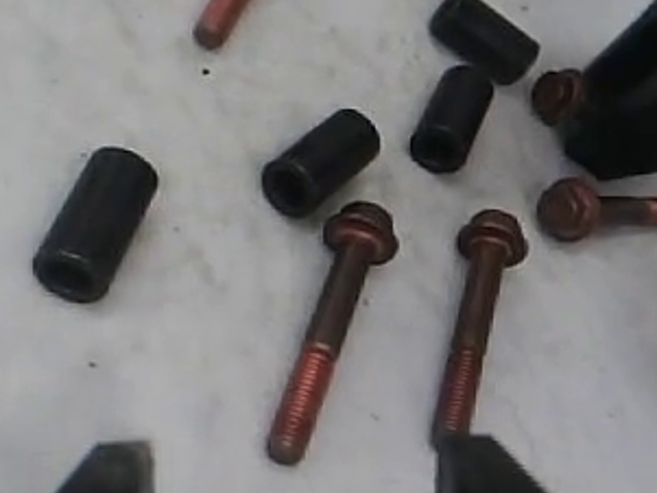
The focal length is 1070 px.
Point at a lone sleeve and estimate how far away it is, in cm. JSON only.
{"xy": [97, 225], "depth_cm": 23.4}
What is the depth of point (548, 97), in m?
0.358
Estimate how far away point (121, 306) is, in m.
0.246
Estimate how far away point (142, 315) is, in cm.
24.8
